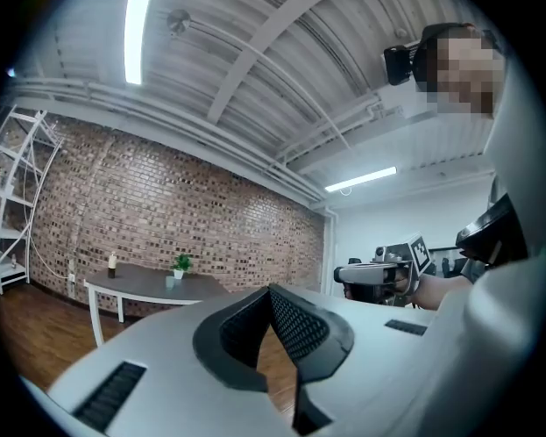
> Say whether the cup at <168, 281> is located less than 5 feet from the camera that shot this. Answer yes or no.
yes
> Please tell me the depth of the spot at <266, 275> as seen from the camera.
7 feet
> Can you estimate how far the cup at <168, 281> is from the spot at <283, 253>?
7 feet
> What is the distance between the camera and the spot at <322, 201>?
10 feet
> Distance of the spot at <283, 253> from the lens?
8 feet
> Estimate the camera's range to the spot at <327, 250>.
12 feet
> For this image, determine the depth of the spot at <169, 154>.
5 feet
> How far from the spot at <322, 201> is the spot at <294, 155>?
5 feet
